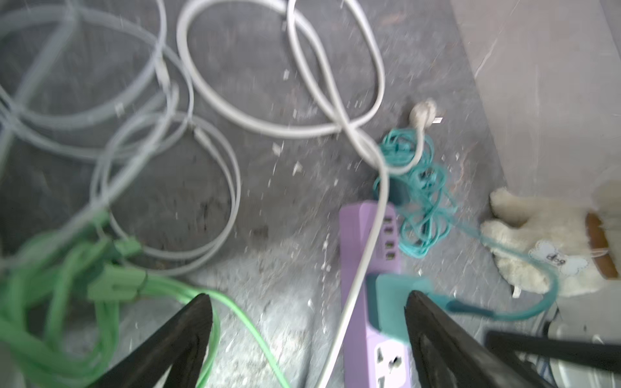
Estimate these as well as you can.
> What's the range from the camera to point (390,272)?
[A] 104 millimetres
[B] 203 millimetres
[B] 203 millimetres
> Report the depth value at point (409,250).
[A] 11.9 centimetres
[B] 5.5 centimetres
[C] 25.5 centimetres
[C] 25.5 centimetres
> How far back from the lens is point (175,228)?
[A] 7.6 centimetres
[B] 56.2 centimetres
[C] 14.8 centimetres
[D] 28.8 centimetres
[C] 14.8 centimetres
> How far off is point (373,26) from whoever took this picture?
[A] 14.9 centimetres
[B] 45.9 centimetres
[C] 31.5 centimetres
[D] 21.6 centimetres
[C] 31.5 centimetres
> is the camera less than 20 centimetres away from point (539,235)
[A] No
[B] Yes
[A] No
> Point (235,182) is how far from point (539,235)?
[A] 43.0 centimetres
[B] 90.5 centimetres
[A] 43.0 centimetres
